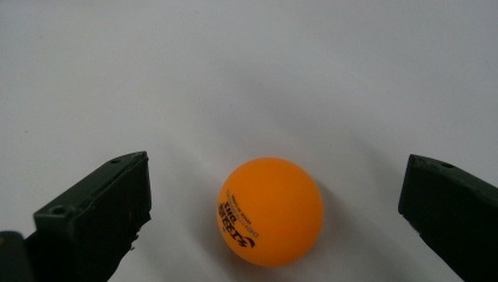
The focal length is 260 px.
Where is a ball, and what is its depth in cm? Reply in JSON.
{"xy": [270, 210], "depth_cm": 8.2}
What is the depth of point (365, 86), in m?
0.145
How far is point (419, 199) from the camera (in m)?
0.074
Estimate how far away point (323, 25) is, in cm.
16.7
